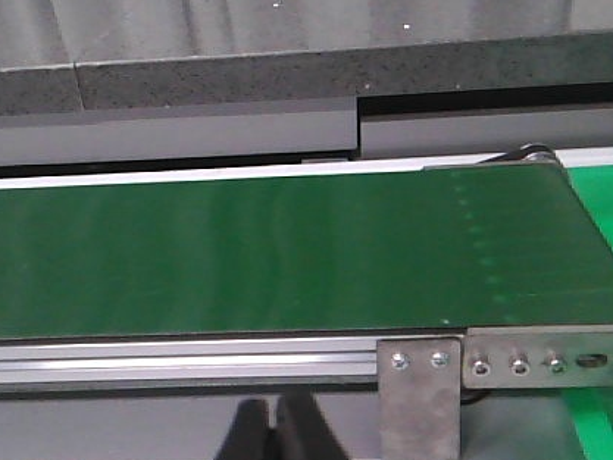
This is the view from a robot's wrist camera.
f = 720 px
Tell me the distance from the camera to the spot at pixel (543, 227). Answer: Approx. 34.8 cm
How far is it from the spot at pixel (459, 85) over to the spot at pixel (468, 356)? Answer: Approx. 31.1 cm
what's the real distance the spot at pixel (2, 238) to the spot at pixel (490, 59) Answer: Approx. 35.9 cm
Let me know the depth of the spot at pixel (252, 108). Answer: Approx. 57.5 cm
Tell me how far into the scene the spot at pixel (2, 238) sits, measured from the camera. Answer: Approx. 37.8 cm
